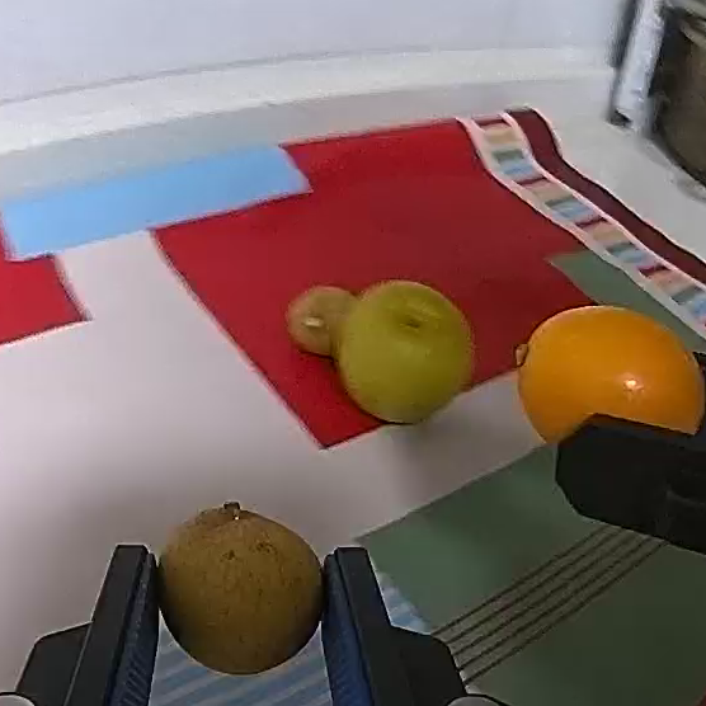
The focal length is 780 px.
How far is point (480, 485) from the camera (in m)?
0.265
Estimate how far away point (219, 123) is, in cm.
40.0
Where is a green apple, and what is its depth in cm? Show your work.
Position in the image: (406, 342)
Opposite edges: (362, 408), (445, 297)
Span in pixels = √((445 − 362)² + (408 − 297)²) = 139 px
Actual span ≈ 4.9 cm
Depth = focal length × actual span ÷ span in pixels = 780 × 4.9 ÷ 139 = 27.5 cm
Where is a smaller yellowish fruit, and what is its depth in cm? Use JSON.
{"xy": [314, 319], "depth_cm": 30.2}
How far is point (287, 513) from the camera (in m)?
0.252
